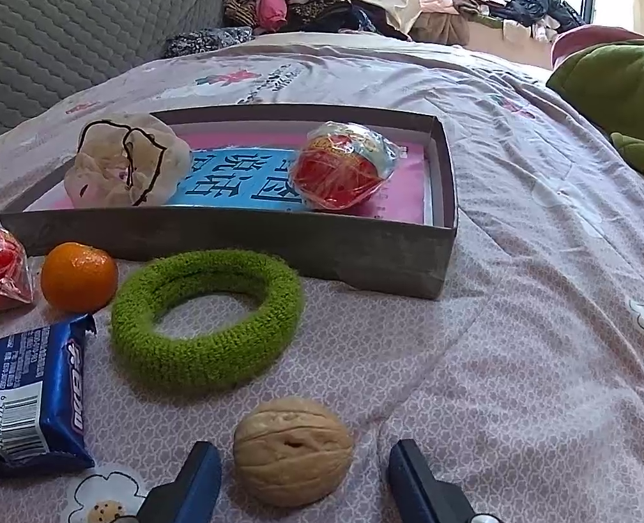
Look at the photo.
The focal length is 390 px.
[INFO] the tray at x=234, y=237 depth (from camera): 18.3 centimetres.
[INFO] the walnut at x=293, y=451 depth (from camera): 9.3 centimetres.
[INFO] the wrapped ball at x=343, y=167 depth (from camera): 20.4 centimetres.
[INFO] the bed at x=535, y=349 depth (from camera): 15.0 centimetres.
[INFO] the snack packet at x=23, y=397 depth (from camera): 10.1 centimetres.
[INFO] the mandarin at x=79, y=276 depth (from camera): 15.5 centimetres.
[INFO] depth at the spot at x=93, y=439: 11.0 centimetres.
